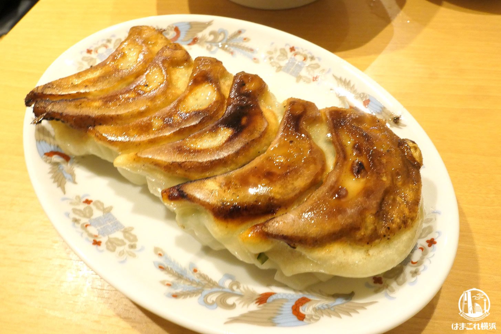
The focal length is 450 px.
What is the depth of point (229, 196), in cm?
19.4
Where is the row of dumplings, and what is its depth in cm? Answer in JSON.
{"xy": [244, 161], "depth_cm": 20.9}
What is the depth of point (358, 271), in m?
0.188
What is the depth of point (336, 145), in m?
0.212
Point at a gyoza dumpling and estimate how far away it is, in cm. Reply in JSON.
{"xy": [351, 206], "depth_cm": 19.0}
